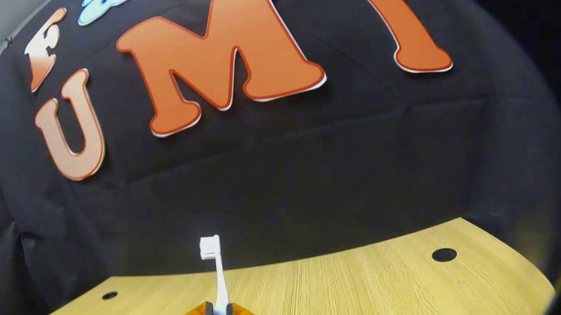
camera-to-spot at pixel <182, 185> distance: 50.1 cm
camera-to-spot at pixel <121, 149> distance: 49.6 cm
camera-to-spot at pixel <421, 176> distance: 48.0 cm
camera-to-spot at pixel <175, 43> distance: 45.1 cm
